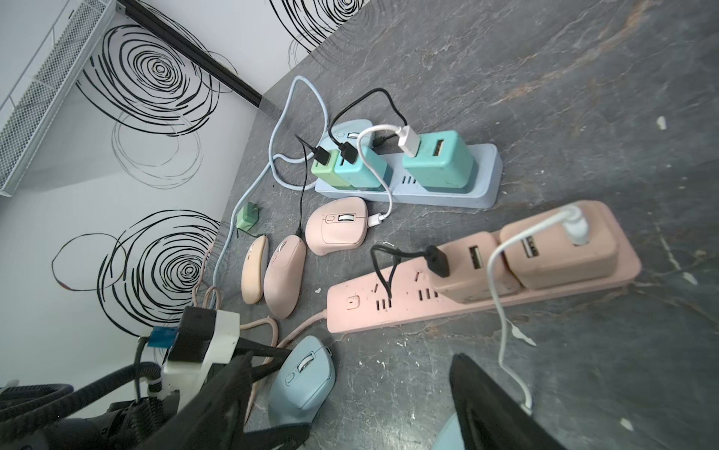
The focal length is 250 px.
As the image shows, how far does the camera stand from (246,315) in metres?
0.432

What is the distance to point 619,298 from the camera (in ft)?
0.475

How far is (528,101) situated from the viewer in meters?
0.216

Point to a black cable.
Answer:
[375,262]

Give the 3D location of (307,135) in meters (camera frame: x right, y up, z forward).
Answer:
(-0.087, 0.158, 0.488)

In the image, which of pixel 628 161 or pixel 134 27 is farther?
pixel 134 27

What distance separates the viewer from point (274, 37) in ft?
2.108

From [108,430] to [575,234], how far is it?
33.6 centimetres

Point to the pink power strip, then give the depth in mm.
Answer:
[388, 308], 214 mm

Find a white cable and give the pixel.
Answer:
(502, 311)

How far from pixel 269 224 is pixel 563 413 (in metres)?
0.449

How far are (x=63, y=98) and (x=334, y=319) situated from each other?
72.8cm

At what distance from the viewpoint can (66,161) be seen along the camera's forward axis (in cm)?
54.2

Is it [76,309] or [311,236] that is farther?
[76,309]

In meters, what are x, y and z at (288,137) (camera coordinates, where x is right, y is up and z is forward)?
(-0.137, 0.175, 0.547)

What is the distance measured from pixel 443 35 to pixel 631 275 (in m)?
0.309

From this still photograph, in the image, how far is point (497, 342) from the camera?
0.584ft

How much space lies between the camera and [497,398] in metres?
0.070

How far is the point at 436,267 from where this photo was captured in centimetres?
13.9

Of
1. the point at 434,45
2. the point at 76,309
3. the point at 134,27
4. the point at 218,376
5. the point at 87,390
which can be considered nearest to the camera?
the point at 218,376
